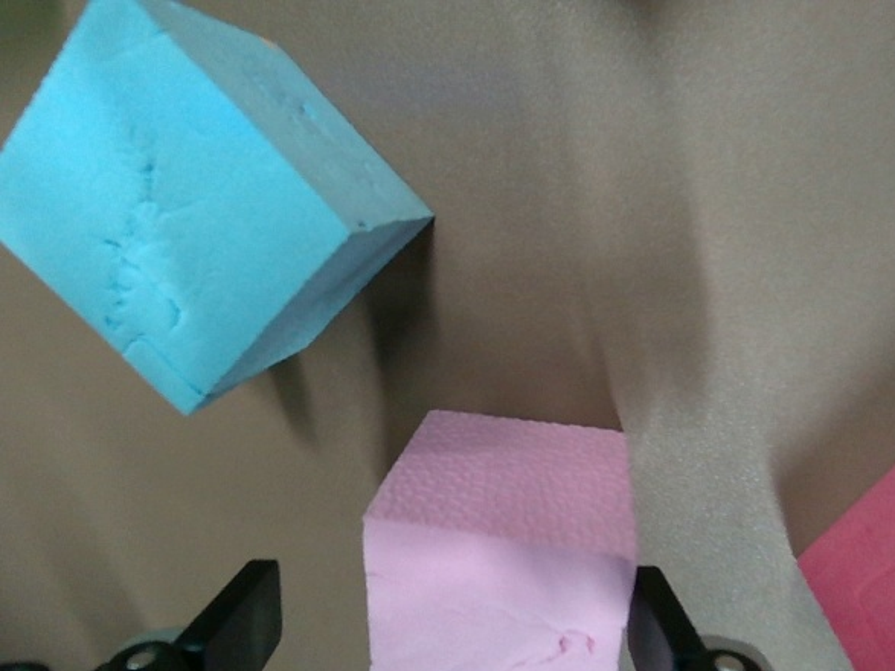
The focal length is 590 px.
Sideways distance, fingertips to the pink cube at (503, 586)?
Around 0.013 m to the right.
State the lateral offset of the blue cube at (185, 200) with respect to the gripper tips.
Roughly 0.049 m to the left for the blue cube at (185, 200).
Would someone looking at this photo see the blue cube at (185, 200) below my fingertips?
No.
